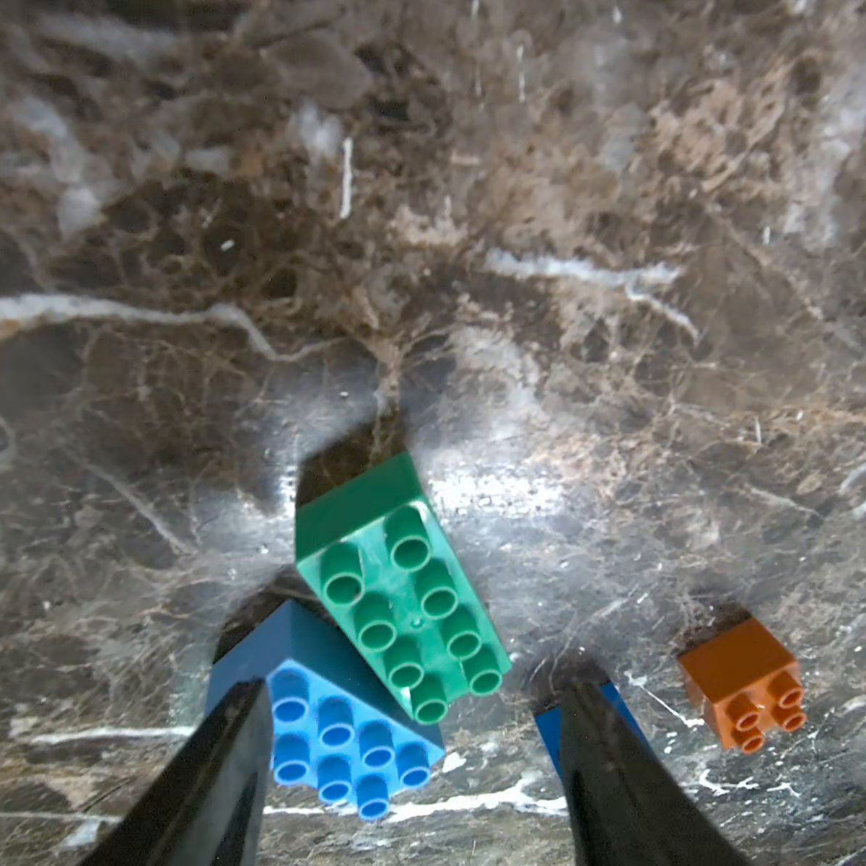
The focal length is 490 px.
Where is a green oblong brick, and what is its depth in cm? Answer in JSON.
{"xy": [400, 600], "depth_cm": 11.2}
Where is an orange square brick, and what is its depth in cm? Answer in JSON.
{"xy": [743, 683], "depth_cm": 16.6}
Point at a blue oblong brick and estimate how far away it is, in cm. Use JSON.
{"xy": [346, 741], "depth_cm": 12.5}
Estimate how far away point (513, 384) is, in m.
0.12
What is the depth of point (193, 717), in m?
0.14
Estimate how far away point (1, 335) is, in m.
0.09
